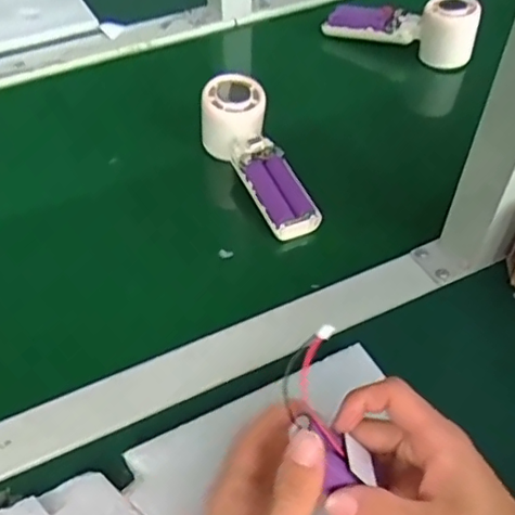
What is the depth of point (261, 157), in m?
0.526
